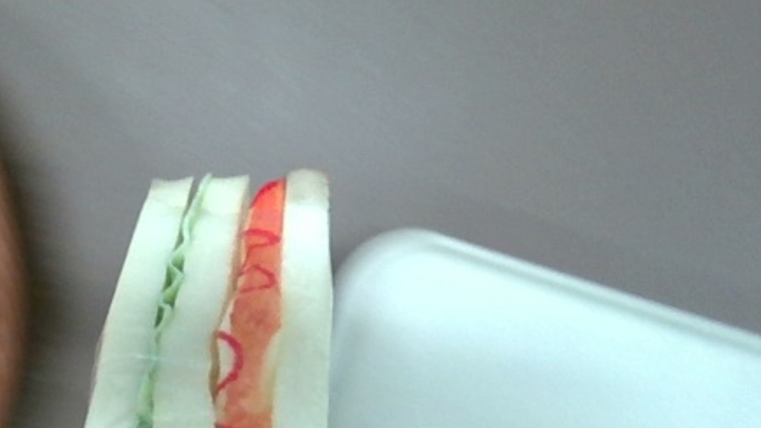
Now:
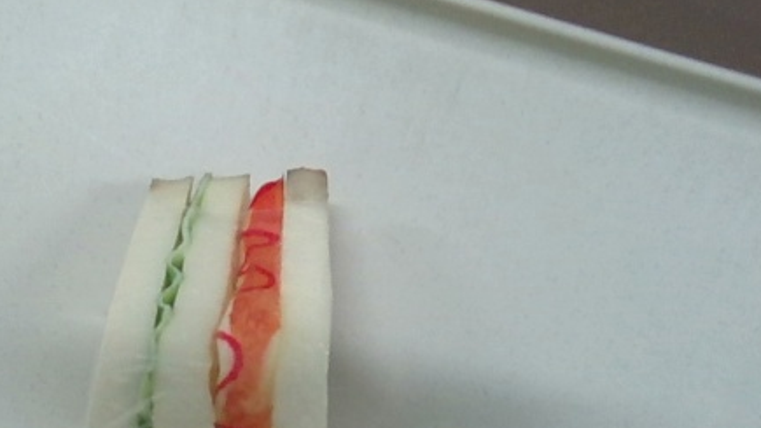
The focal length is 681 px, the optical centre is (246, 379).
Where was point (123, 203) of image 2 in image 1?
out of view
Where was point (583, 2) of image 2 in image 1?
out of view
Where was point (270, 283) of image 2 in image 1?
moved
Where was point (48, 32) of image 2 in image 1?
[574, 358]
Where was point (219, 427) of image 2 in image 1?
moved
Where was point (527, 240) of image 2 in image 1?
out of view
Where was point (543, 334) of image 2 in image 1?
out of view
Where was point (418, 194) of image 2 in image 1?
out of view
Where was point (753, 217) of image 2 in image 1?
out of view
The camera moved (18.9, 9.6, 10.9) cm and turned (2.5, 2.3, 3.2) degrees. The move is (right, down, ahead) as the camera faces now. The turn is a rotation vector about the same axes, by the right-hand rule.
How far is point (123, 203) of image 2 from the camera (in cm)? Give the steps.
Same point in image 1: out of view, so can't triangulate
Estimated depth: about 20.5 cm
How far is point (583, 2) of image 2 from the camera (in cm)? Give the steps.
Same point in image 1: out of view, so can't triangulate
Estimated depth: about 19.5 cm
